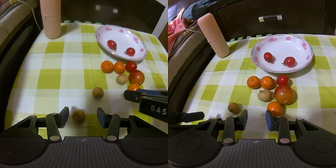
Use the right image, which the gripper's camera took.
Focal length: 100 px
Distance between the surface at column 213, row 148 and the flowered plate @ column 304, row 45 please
about 316 millimetres
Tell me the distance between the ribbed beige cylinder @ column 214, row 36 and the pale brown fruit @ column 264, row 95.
about 256 millimetres
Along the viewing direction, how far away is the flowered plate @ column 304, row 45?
about 247 millimetres
